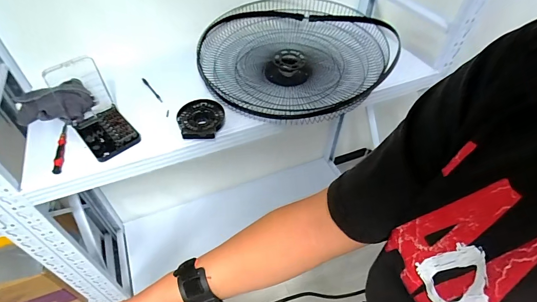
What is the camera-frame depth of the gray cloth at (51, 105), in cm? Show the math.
Edges: (16, 121), (94, 97)
Real size across the line of sight: about 20.8 cm
Size in pixels = sqrt((94 - 16)^2 + (121 - 97)^2) = 82 px
Focal length: about 310 px
Depth = focal length * real size / size in pixels = 310 * 20.8 / 82 = 78.6 cm
